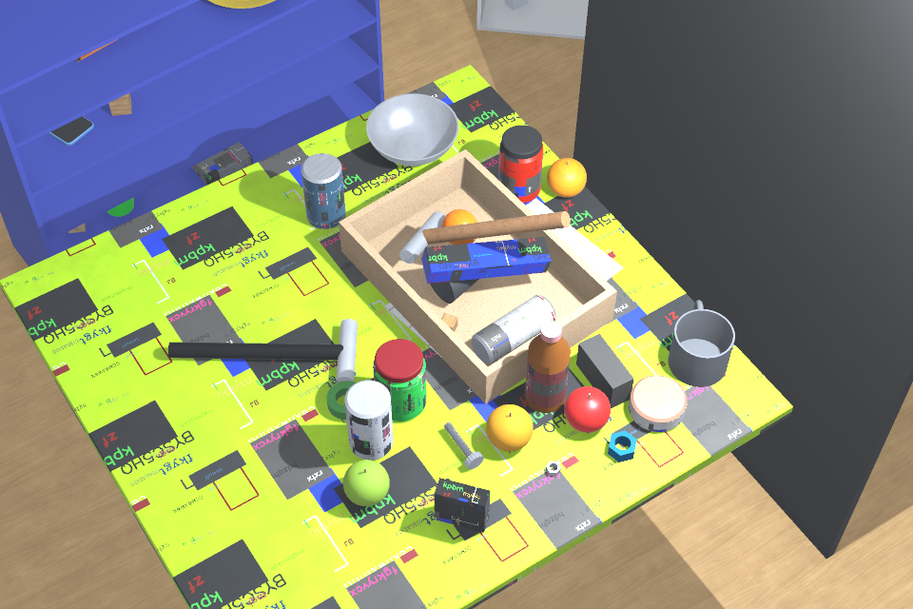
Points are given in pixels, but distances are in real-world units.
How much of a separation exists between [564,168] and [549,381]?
0.447 m

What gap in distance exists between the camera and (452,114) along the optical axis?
250.5cm

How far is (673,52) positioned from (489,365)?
71.4 centimetres

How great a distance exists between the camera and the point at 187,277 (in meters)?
2.349

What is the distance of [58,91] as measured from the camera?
9.488 feet

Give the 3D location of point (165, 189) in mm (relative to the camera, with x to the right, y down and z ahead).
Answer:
(-665, -262, 3304)

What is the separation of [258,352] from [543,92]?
168.8 cm

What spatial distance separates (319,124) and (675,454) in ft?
5.177

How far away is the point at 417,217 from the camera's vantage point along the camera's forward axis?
2.423 m

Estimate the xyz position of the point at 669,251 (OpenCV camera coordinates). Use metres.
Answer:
(0.428, -0.106, 2.906)

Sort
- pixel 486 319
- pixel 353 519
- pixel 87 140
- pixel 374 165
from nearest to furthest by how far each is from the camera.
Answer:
pixel 353 519, pixel 486 319, pixel 374 165, pixel 87 140

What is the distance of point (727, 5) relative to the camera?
2.363 metres

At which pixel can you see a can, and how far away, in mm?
(369, 420), 2050 mm

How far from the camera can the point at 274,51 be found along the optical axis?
10.395ft

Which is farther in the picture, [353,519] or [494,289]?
[494,289]

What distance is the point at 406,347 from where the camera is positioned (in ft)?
6.960

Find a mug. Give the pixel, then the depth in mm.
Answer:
(701,346), 2264 mm

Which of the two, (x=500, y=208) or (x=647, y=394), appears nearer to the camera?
(x=647, y=394)

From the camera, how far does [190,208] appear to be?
7.996 ft
